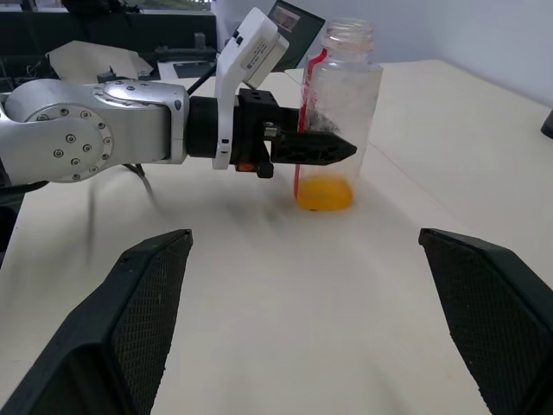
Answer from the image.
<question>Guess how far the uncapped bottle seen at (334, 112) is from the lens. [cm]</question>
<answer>26.5 cm</answer>
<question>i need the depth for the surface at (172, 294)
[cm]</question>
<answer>8.7 cm</answer>
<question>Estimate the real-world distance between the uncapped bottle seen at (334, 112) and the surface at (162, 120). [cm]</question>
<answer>13.2 cm</answer>
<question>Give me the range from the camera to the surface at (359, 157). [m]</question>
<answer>0.302 m</answer>
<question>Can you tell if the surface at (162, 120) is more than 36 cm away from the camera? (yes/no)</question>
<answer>No</answer>
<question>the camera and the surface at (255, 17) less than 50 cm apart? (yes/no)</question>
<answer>Yes</answer>
